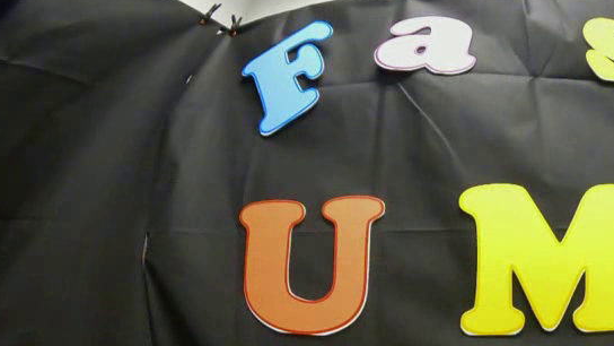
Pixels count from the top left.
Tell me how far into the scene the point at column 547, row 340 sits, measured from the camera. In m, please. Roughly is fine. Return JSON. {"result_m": 0.41}
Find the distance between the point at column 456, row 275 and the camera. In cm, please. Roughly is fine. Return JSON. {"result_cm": 53}
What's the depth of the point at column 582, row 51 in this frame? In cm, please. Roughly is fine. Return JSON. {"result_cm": 60}
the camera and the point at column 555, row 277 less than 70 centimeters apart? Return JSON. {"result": true}
